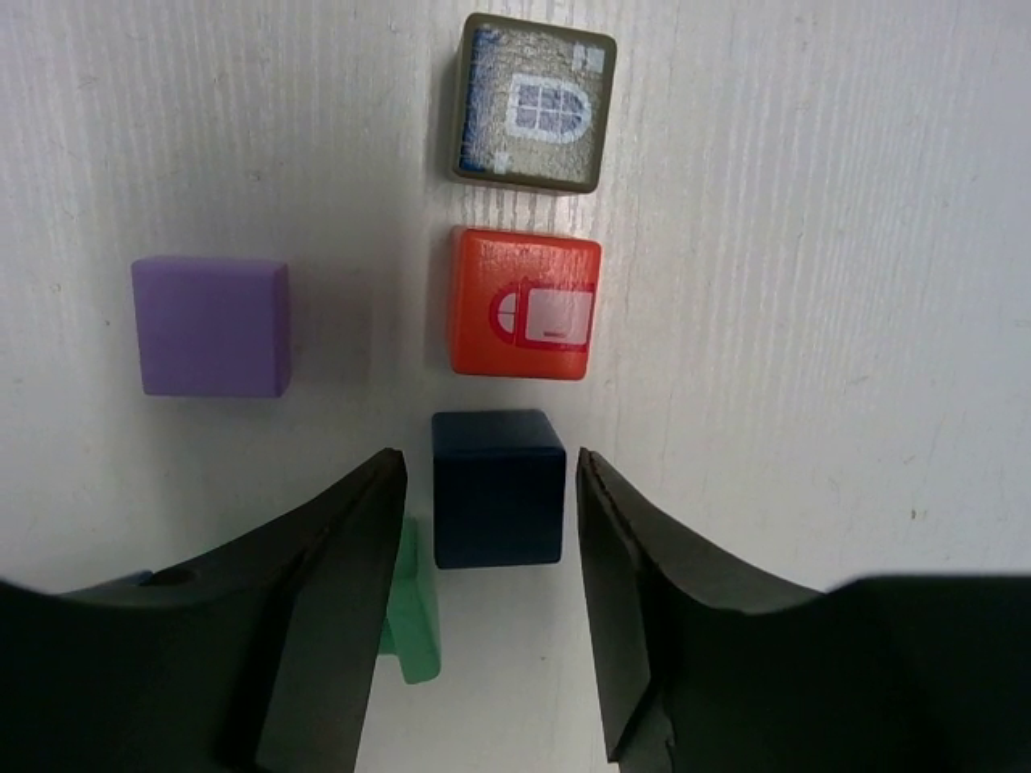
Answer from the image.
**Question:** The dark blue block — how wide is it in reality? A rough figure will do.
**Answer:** roughly 3 cm

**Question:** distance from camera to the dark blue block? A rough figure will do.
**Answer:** Looks like 14 cm.

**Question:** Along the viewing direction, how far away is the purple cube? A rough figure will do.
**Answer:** The purple cube sits about 14 cm away.

